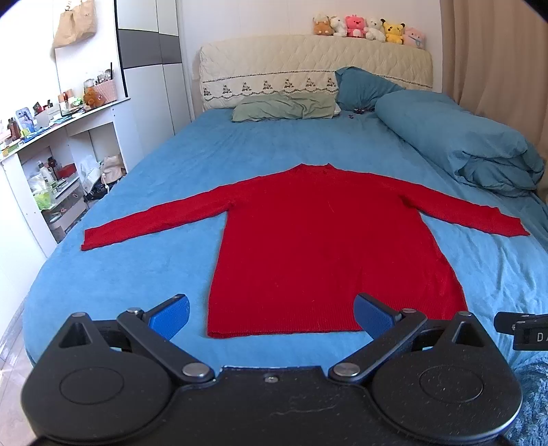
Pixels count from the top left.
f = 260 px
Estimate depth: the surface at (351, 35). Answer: 1362mm
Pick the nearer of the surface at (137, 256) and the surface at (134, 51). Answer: the surface at (137, 256)
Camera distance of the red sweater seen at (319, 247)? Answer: 473mm
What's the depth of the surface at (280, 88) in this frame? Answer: 1601mm
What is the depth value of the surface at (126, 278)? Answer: 435mm
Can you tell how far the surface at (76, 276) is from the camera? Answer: 436mm
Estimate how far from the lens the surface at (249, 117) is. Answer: 1385mm
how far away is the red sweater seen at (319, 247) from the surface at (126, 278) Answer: 380mm
